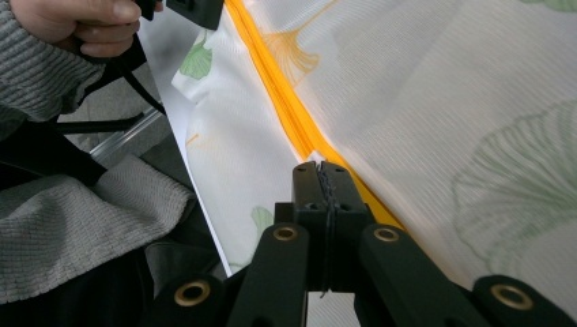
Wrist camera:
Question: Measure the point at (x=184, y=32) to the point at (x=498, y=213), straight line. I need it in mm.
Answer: 336 mm.

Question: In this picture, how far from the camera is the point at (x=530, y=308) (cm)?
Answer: 4.9 cm.

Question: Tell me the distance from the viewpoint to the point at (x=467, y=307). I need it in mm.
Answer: 47 mm.

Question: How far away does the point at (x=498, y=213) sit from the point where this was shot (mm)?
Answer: 101 mm.

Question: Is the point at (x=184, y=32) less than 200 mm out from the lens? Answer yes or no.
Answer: No.

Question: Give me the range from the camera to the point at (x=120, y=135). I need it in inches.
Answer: 52.2 in.

